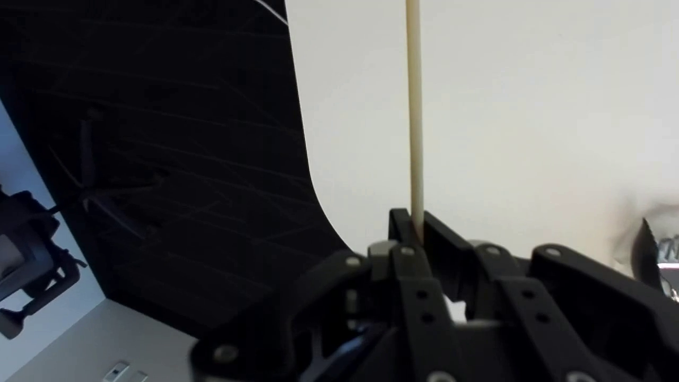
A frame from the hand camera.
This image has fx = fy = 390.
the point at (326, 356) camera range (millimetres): 110
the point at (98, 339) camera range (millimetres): 2653
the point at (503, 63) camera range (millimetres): 301
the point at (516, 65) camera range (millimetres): 298
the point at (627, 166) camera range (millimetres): 303
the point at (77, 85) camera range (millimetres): 1714
